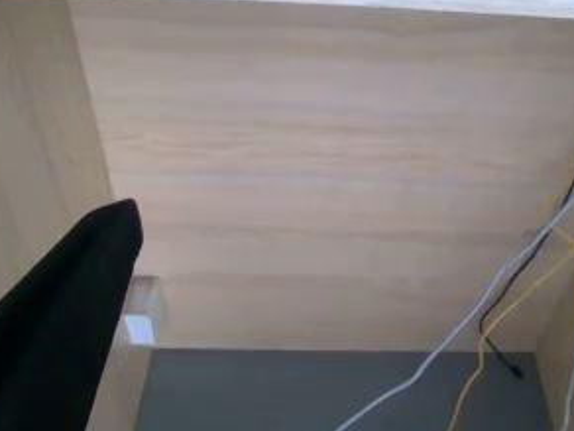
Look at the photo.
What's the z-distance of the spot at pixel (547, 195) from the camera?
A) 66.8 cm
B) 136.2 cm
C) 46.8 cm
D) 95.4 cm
D)
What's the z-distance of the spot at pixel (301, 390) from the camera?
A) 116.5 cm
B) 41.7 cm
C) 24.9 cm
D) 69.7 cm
A)
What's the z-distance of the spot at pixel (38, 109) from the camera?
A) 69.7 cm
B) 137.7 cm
A)
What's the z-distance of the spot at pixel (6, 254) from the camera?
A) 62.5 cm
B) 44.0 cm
A)
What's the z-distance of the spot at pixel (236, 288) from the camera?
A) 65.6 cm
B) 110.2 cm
B)
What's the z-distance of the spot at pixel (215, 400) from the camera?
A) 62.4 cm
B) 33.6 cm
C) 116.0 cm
C)
